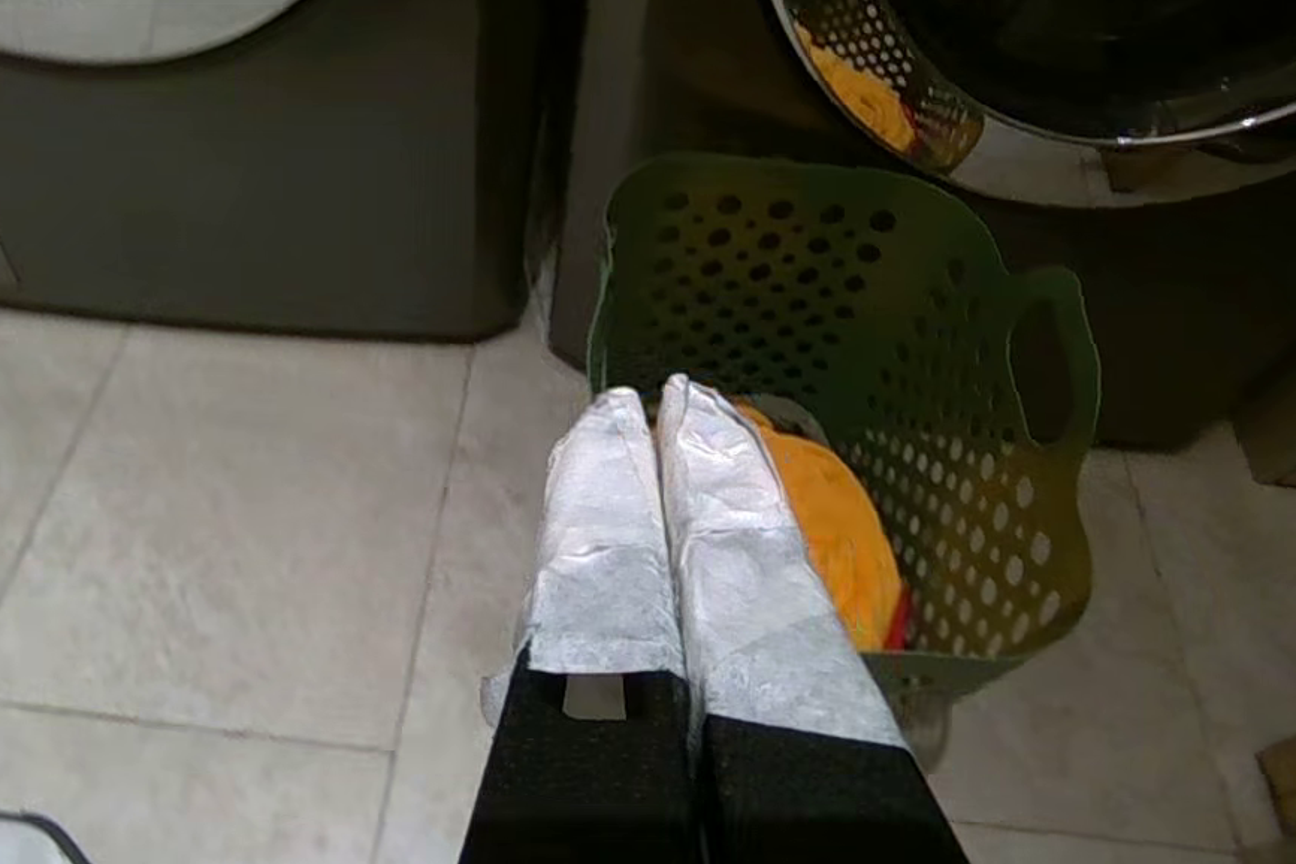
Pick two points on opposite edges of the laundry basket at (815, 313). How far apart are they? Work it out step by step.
Real size ≈ 40.0 cm
Edges: (662, 155), (1089, 597)
Apparent size = sqrt((1089 - 662)^2 + (597 - 155)^2) = 615 px
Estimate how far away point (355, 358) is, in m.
0.952
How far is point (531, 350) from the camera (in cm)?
98.4
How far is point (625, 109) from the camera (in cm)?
72.4
